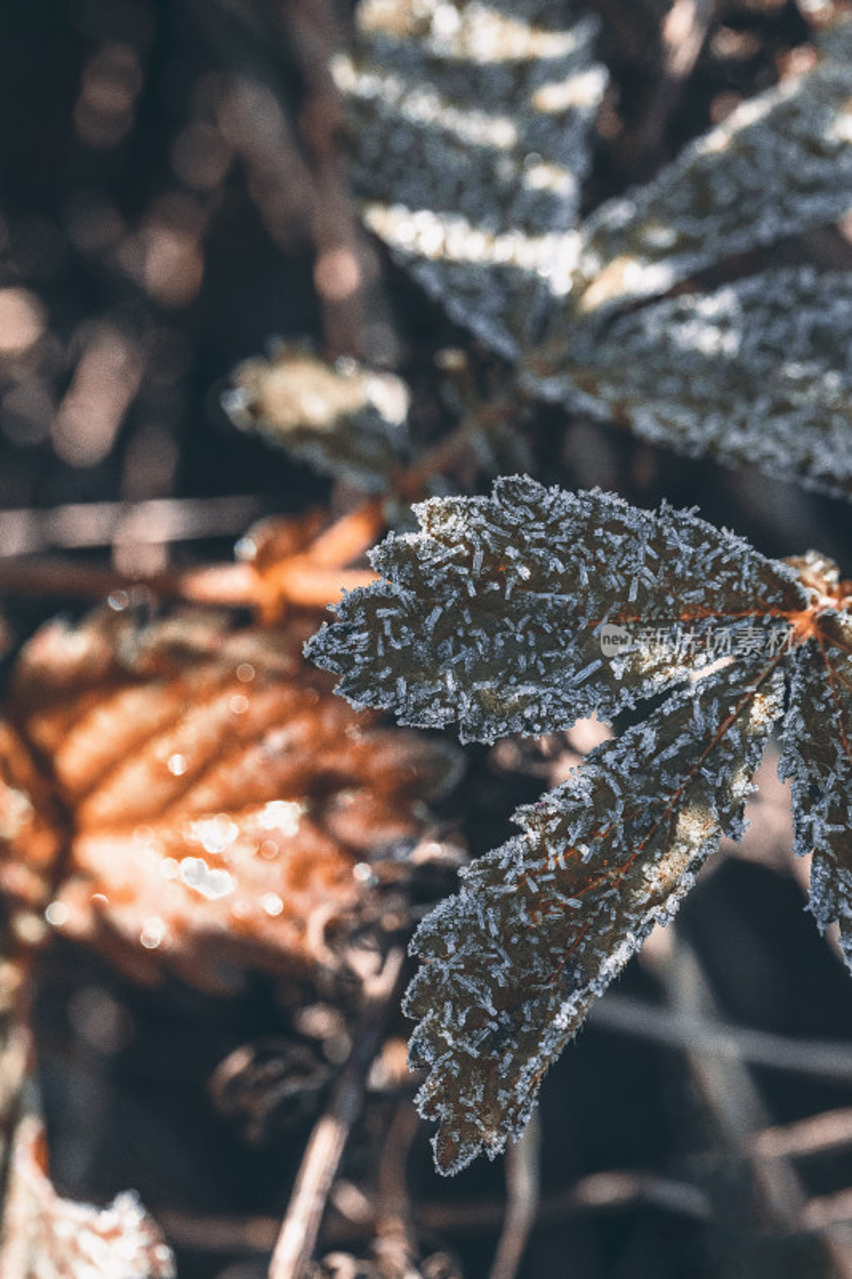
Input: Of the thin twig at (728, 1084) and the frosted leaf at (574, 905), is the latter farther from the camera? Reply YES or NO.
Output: NO
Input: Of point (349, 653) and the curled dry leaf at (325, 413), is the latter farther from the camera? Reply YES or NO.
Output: YES
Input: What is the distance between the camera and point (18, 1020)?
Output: About 11.1 cm
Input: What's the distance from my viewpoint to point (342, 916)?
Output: About 10.5 cm
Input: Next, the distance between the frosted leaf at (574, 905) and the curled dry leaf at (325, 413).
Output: About 5.4 cm
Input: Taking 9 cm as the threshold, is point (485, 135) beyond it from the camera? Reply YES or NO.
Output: YES
